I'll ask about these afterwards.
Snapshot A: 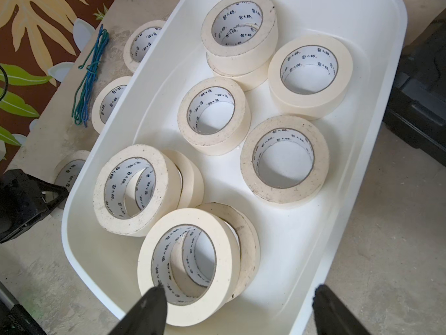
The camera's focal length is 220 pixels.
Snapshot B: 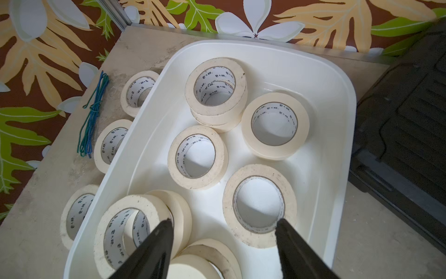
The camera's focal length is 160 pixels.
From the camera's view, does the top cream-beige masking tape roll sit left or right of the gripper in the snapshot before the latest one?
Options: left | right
left
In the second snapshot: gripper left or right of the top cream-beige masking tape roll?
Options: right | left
right
